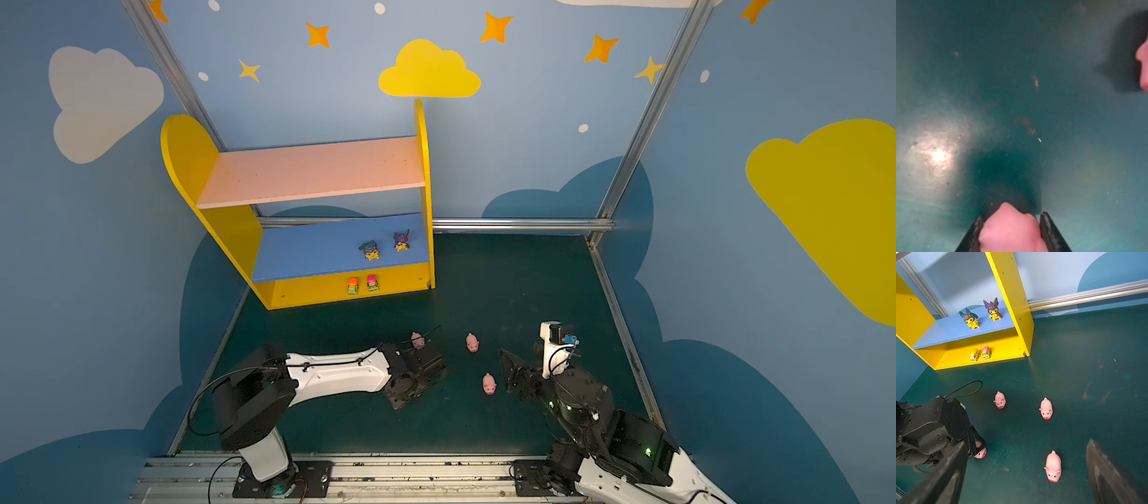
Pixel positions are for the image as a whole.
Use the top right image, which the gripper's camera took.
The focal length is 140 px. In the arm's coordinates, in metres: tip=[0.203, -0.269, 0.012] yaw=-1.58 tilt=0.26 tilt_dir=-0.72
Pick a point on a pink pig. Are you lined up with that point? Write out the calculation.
Pink pig: pixel (1009, 230)
Where the gripper would land: (1011, 216)
Offset right in the picture: about -0.004 m
Offset up in the picture: about 0.002 m
Picture right, in the arm's axes = (cos(yaw), sin(yaw)) = (cos(-1.58), sin(-1.58)) = (-0.009, -1.000)
Picture up, in the arm's axes = (-sin(yaw), cos(yaw)) = (1.000, -0.009)
Move = offset right * picture right + offset up * picture up = -0.004 * (-0.009, -1.000) + 0.002 * (1.000, -0.009) = (0.002, 0.004) m
Goal = tip + move = (0.203, -0.269) + (0.002, 0.004) = (0.205, -0.265) m
Length of the move = sqrt(0.002^2 + 0.004^2) = 0.004 m
Lined up (within 0.02 m)? 0.004 < 0.02, so yes
